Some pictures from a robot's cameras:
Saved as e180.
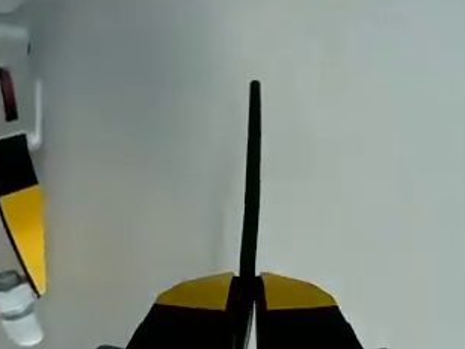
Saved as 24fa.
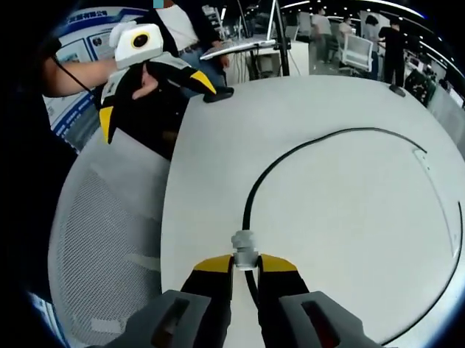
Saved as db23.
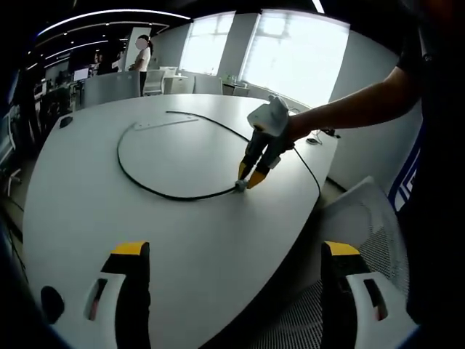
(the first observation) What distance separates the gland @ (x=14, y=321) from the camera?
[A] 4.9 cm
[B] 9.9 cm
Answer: [B] 9.9 cm
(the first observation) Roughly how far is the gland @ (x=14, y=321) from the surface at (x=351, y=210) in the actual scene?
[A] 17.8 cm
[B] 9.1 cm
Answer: [A] 17.8 cm
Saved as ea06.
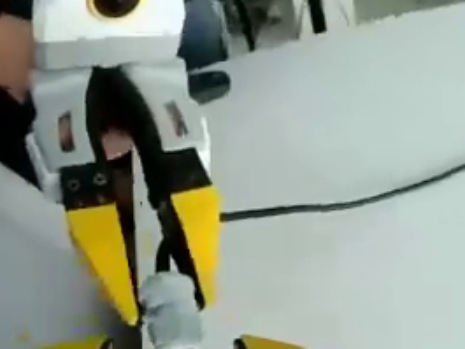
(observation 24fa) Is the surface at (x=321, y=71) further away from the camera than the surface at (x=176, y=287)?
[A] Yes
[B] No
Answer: [A] Yes
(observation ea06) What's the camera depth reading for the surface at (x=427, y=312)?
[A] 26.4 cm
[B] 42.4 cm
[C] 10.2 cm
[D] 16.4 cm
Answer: [A] 26.4 cm
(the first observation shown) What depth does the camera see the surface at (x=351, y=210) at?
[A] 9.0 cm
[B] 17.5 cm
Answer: [B] 17.5 cm
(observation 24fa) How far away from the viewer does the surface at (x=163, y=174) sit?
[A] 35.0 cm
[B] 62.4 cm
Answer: [A] 35.0 cm
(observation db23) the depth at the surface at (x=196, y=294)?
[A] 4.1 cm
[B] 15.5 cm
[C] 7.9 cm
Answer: [B] 15.5 cm
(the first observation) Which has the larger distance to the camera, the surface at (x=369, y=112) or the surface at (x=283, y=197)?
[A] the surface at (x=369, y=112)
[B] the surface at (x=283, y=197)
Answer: [A] the surface at (x=369, y=112)
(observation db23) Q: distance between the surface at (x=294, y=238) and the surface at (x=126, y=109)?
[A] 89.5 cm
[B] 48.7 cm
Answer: [A] 89.5 cm
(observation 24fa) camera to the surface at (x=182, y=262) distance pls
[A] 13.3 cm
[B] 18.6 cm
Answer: [B] 18.6 cm
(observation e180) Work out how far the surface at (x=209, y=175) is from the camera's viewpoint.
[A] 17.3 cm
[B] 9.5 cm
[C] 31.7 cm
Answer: [A] 17.3 cm
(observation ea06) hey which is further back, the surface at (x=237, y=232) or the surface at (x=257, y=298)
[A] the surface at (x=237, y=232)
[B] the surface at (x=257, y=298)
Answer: [A] the surface at (x=237, y=232)
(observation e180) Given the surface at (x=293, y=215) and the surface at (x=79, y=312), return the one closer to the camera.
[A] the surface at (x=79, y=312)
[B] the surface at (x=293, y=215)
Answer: [A] the surface at (x=79, y=312)
